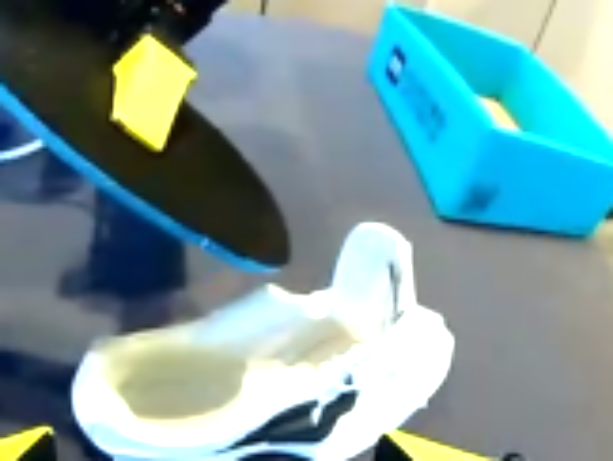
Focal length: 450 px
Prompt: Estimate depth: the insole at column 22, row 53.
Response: 4.4 inches

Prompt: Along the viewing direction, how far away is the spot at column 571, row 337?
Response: 18.0 inches

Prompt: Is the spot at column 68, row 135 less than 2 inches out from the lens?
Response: no

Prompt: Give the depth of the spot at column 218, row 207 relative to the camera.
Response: 6.3 inches

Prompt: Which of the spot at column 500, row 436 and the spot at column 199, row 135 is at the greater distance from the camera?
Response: the spot at column 500, row 436

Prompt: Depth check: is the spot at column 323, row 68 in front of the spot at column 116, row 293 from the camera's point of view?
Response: no

